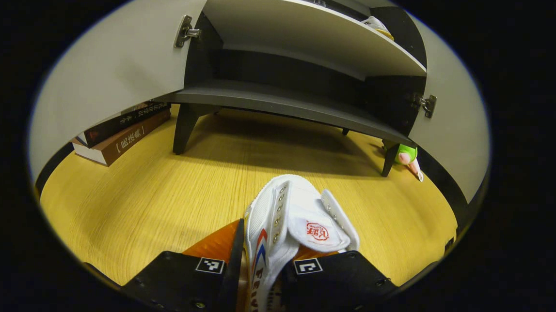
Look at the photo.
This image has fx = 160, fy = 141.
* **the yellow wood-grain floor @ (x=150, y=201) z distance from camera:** 0.134 m
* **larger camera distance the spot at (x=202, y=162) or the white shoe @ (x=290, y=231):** the spot at (x=202, y=162)
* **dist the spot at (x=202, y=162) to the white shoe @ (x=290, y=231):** 0.189 m
